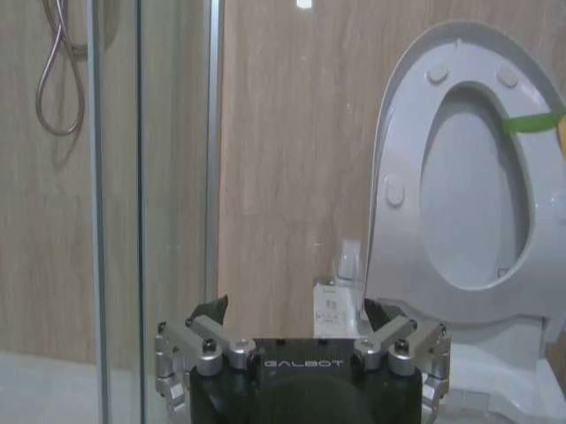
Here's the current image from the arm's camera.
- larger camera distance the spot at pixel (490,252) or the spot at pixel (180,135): The spot at pixel (180,135).
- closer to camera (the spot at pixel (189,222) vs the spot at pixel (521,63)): The spot at pixel (521,63).
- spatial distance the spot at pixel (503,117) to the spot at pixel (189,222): 75.8 cm.
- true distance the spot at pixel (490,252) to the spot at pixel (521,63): 29.5 cm.
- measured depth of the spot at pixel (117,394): 51.7 cm.
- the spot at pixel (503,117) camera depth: 55.9 cm.
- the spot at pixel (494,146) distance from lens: 58.9 cm.
